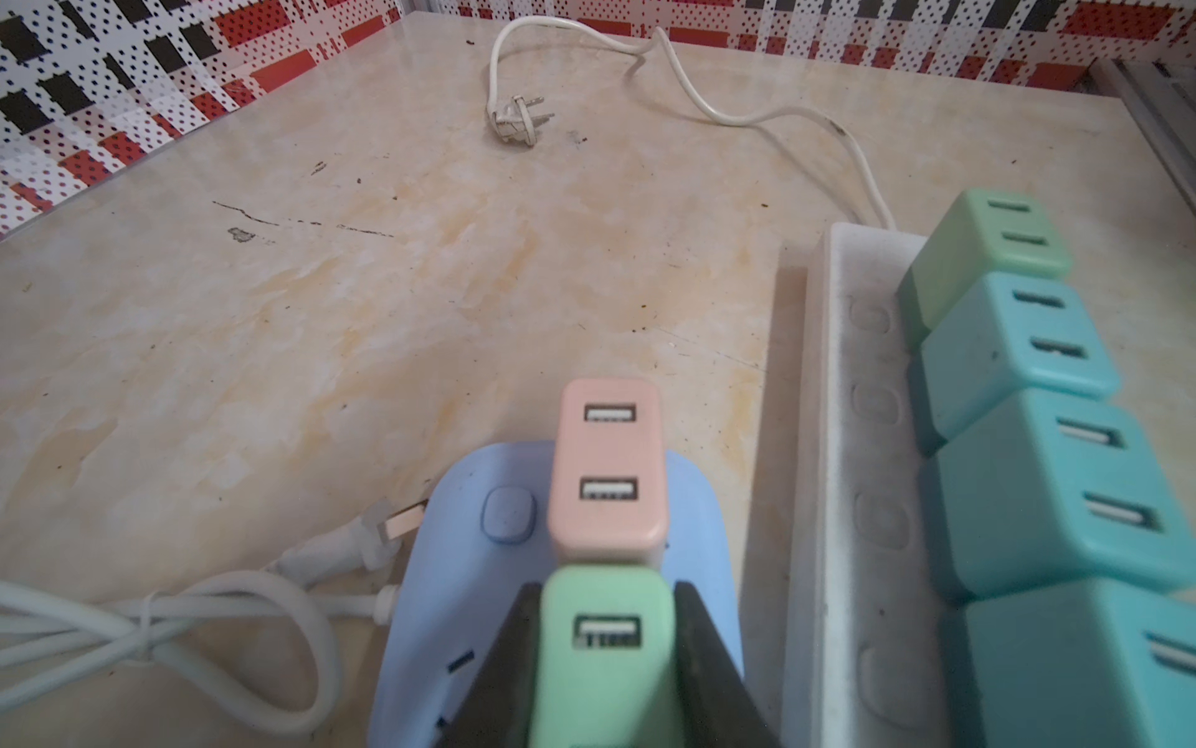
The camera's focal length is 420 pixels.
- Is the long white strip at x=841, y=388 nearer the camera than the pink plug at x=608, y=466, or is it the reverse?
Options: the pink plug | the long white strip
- the pink plug
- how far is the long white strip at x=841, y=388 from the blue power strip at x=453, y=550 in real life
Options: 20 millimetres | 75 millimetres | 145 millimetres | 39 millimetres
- 145 millimetres
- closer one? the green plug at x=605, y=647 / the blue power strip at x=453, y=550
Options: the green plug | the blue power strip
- the green plug
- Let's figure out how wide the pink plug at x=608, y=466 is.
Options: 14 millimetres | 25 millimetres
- 25 millimetres
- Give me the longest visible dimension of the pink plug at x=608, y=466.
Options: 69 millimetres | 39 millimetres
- 39 millimetres
